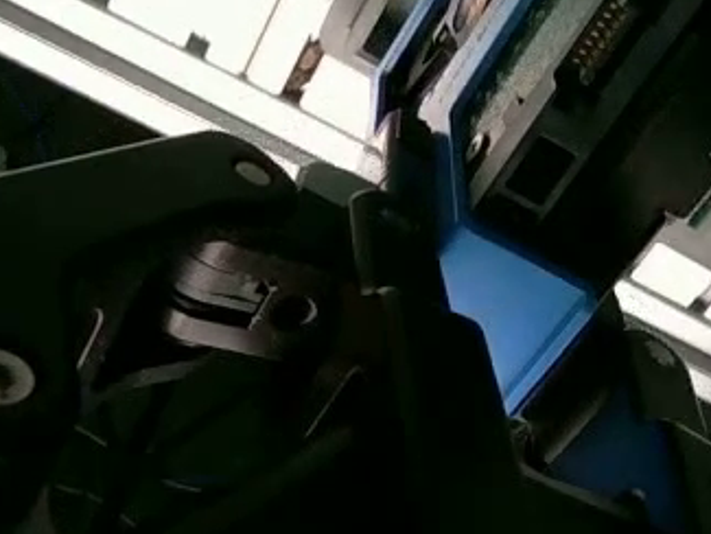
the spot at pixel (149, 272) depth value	11 centimeters.
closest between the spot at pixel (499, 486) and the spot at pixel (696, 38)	The spot at pixel (499, 486).
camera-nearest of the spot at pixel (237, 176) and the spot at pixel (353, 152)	The spot at pixel (237, 176).
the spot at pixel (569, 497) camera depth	9 centimeters.
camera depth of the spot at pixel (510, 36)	15 centimeters.
